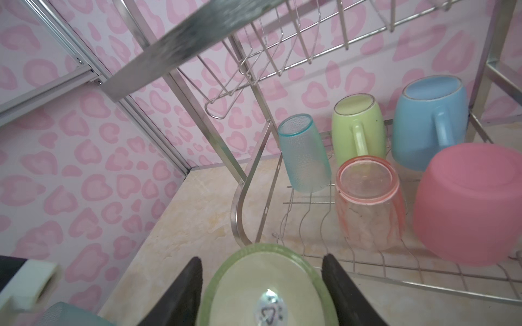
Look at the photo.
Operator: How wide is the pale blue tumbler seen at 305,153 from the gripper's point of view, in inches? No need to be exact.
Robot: 3in
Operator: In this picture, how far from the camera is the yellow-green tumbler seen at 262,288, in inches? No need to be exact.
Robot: 3in
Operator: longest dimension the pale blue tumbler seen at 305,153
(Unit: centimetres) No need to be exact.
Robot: 13cm
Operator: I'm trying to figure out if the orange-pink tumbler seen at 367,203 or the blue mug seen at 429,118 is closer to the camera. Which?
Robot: The orange-pink tumbler
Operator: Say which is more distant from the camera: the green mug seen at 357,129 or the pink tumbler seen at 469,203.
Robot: The green mug
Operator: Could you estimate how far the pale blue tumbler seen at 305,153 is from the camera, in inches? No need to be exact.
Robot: 11in
